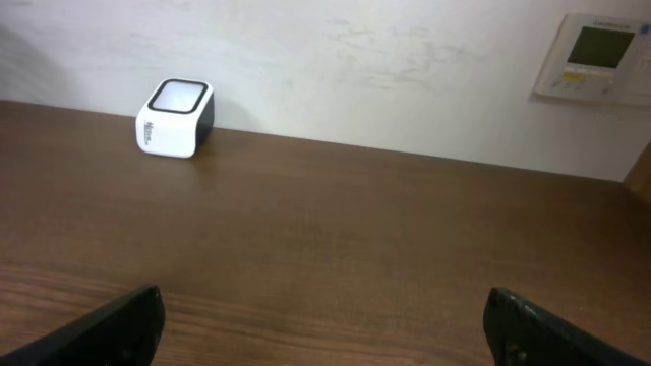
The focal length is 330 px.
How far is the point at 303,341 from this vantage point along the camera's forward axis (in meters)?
0.27

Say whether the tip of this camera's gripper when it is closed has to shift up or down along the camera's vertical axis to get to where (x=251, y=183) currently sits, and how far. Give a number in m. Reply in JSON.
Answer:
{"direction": "up", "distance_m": 0.032}

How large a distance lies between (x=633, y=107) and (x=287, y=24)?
0.60 metres

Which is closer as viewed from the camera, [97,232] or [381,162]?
[97,232]

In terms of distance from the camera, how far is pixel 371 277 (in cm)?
33.9

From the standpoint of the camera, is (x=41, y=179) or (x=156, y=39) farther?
(x=156, y=39)

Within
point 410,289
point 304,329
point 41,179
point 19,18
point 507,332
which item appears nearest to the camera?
point 507,332

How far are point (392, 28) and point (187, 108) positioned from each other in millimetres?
344

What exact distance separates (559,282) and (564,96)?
0.34 m

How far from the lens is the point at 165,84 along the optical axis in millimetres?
539

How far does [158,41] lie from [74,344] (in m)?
0.61

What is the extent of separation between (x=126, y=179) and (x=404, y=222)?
37.3cm

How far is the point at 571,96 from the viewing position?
1.786 feet

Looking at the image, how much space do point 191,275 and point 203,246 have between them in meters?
0.04

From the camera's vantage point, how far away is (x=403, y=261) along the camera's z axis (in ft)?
1.20

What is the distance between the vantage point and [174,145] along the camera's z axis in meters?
0.50

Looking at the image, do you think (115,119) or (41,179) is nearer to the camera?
(41,179)

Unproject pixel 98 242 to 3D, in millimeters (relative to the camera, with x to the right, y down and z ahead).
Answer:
(-230, 62, 336)

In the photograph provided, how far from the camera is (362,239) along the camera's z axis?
0.39 m

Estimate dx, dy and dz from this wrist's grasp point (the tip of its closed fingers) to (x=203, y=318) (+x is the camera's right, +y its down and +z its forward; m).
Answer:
(-0.099, 0.080, 0.180)

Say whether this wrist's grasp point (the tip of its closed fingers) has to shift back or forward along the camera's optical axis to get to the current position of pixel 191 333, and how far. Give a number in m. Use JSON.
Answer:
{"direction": "forward", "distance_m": 0.167}

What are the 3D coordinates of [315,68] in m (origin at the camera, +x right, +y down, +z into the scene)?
(-0.012, -0.194, 0.566)

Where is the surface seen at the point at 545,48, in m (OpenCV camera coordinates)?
(0.352, -0.211, 0.516)

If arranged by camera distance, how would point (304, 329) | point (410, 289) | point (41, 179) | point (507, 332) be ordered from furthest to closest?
point (41, 179), point (410, 289), point (304, 329), point (507, 332)

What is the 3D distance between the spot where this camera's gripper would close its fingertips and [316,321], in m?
0.21

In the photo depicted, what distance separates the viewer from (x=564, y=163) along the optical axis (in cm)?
61.4

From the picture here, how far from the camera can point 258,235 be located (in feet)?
1.23
